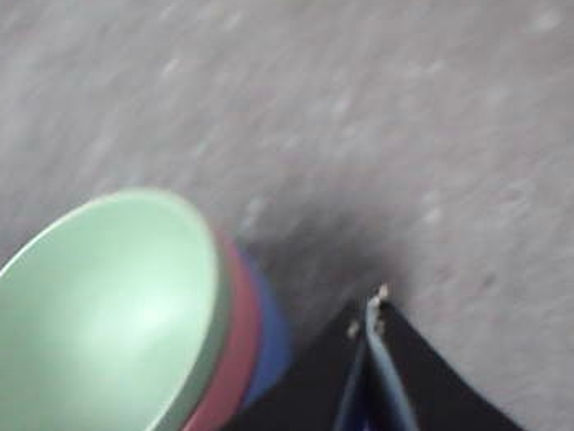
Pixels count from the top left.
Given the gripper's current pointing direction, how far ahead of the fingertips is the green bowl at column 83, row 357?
It's 212 mm.

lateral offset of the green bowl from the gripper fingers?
Should be 148 mm to the left.

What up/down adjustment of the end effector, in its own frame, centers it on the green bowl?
Go 156 mm down.

